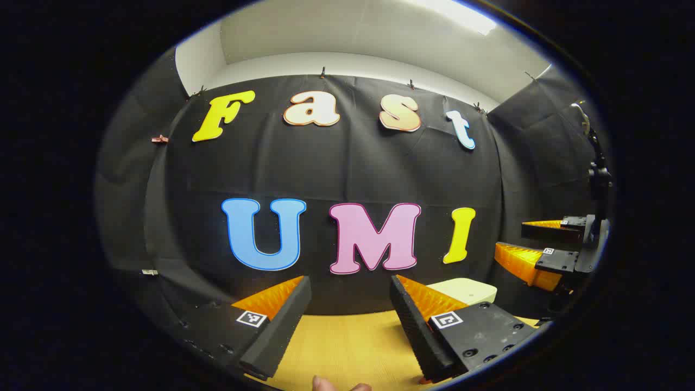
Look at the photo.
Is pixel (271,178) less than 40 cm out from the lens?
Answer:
no
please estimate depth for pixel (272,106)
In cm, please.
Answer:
roughly 60.7 cm
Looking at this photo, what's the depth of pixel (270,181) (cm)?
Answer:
roughly 57.9 cm
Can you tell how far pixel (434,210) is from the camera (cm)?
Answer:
roughly 67.3 cm
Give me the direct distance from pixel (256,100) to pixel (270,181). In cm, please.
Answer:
roughly 47.4 cm
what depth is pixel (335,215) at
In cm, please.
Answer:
roughly 60.8 cm
